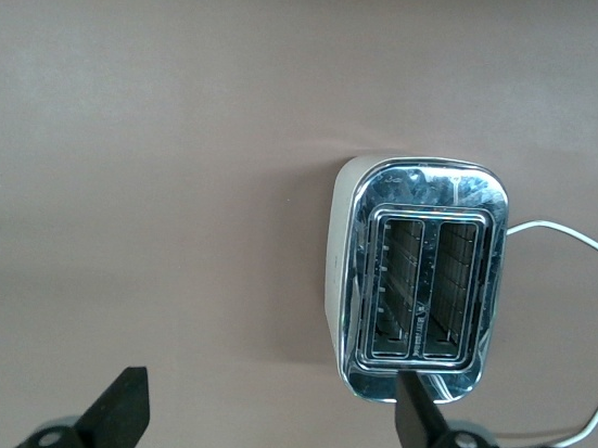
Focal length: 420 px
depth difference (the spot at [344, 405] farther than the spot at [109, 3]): 0.113 m.
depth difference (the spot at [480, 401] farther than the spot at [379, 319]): 0.136 m.
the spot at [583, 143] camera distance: 0.564 m.
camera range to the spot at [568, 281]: 0.601 m.
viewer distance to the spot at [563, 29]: 0.536 m.
